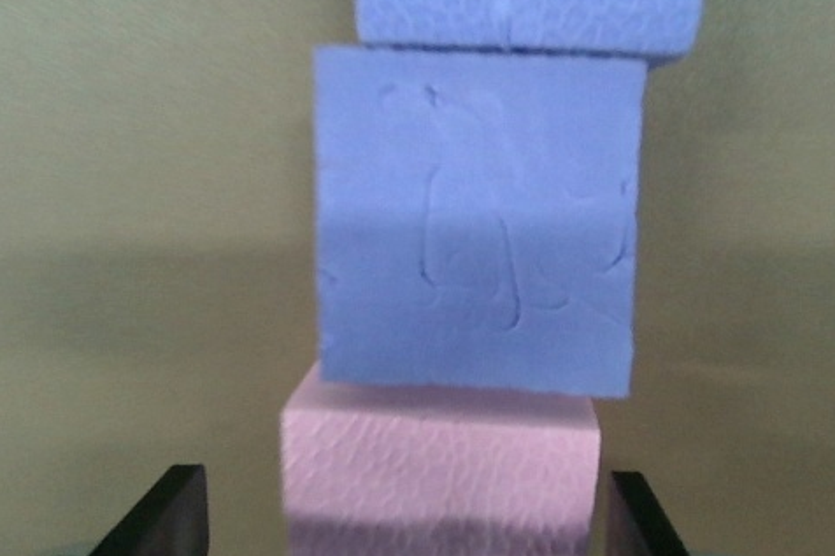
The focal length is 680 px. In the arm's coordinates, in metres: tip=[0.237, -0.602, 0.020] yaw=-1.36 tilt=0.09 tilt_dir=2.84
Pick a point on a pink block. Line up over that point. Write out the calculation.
Pink block: pixel (439, 528)
Where the gripper would land: (408, 504)
Error right in the image: about 0.009 m
Error up in the image: about 0.009 m (measured parallel to the ground, though from here the point appears below the landing spot)
Image right, in the arm's axes = (cos(yaw), sin(yaw)) = (cos(-1.36), sin(-1.36)) = (0.209, -0.978)
Image up, in the arm's axes = (-sin(yaw), cos(yaw)) = (0.978, 0.209)
Move = error right * image right + error up * image up = 0.009 * (0.209, -0.978) + 0.009 * (0.978, 0.209) = (0.011, -0.007) m
New position = tip + move = (0.237, -0.602) + (0.011, -0.007) = (0.248, -0.609) m
Length of the move = sqrt(0.011^2 + (-0.007)^2) = 0.013 m
Already lined up (within 0.02 m)? 0.013 < 0.02, so yes
